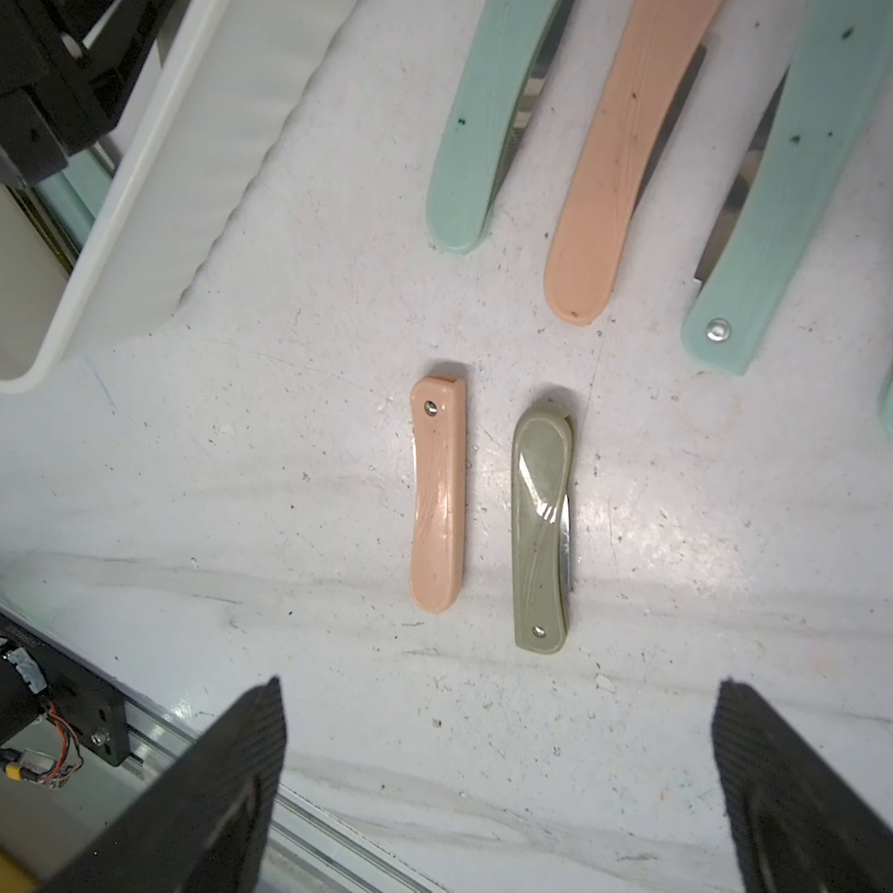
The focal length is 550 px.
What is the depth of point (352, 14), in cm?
18.2
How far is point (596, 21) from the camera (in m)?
0.155
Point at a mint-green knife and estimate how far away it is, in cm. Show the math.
Pixel: (526, 13)
Edges: (464, 67), (539, 92)
Span in the image = √((539 - 464)² + (92 - 67)²) = 79 px
True span ≈ 2.4 cm
Distance from the camera = focal length × true span / span in the image = 550 × 2.4 / 79 = 16.7 cm
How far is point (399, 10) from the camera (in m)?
0.175
